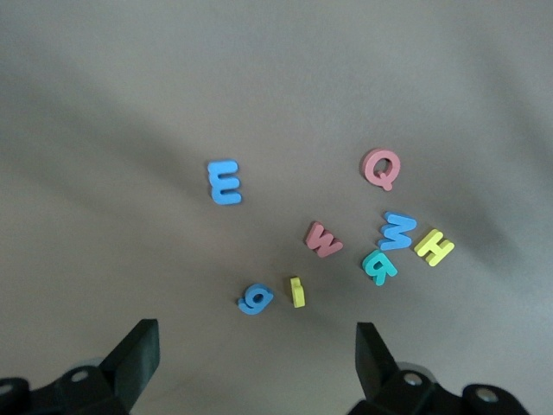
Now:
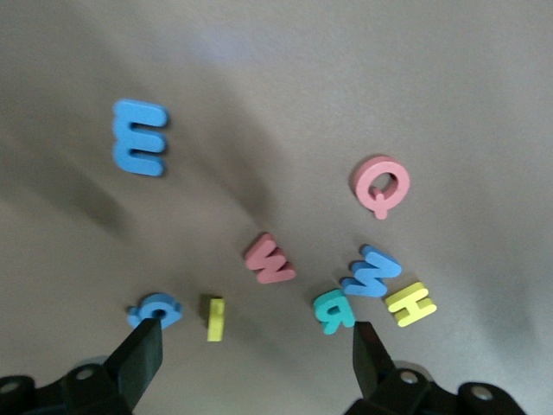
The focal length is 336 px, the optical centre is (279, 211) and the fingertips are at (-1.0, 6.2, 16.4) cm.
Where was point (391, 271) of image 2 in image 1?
[409, 225]
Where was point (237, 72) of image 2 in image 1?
[271, 127]
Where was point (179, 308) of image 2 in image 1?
[270, 290]
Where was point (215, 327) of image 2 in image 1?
[298, 295]
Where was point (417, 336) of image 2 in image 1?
[449, 272]
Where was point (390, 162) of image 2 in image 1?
[381, 151]
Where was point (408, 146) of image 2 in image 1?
[390, 137]
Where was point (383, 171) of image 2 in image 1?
[379, 158]
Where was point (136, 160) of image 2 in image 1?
[225, 196]
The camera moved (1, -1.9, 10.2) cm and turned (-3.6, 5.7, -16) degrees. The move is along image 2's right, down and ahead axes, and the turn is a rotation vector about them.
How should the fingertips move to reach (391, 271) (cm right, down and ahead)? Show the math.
Same point in image 1: (409, 225)
Lens distortion: small
Corrected for the turn = (409, 225) rotated by (3.6, -5.7, 16) degrees = (366, 234)
Parallax in y = 234 - 271 = -37 px
Pixels from centre = 234 - 211 = 23 px
Depth = (focal length * move down - pixels from centre * move ahead) / parallax = (336 * (-1.9) - 23 * 10.2) / (-37) = (-638.4 - 234.6) / (-37) = -873 / (-37) = 23.6 cm
Right of the camera = (x - centre x) * depth / focal length = (391 - 279) * 23.6 / 336 = 7.9 cm
Down from the camera = (y - centre y) * depth / focal length = (271 - 211) * 23.6 / 336 = 4.2 cm
From the fingertips = (right, down, depth) - fingertips = (7.9, 4.2, 23.6) - (-1.0, 6.2, 16.4) = (8.9, -2.0, 7.2) cm
Would closing now pinch that exact spot? no
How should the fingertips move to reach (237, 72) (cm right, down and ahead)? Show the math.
Same point in image 1: (271, 127)
Lens distortion: small
Corrected for the turn = (271, 127) rotated by (3.6, -5.7, 16) degrees = (264, 100)
Parallax in y = 100 - 72 = 28 px
Pixels from centre = 100 - 211 = -111 px
Depth = (focal length * move down - pixels from centre * move ahead) / parallax = (336 * (-1.9) - (-111) * 10.2) / 28 = (-638.4 - (-1132.2)) / 28 = 493.8 / 28 = 17.6 cm
Right of the camera = (x - centre x) * depth / focal length = (237 - 279) * 17.6 / 336 = -2.2 cm
Down from the camera = (y - centre y) * depth / focal length = (72 - 211) * 17.6 / 336 = -7.3 cm
From the fingertips = (right, down, depth) - fingertips = (-2.2, -7.3, 17.6) - (-1.0, 6.2, 16.4) = (-1.2, -13.5, 1.2) cm
Would closing now pinch that exact spot? no
